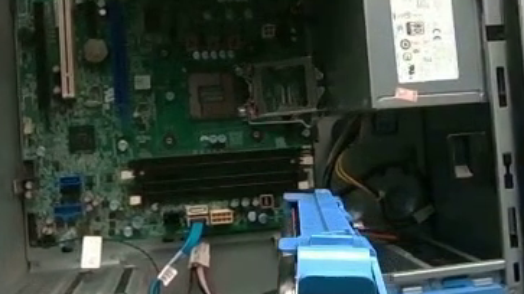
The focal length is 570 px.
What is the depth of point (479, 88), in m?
0.38
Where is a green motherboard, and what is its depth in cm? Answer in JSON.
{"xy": [169, 88], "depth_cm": 48.6}
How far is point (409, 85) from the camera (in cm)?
37.3
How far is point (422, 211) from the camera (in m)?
0.51
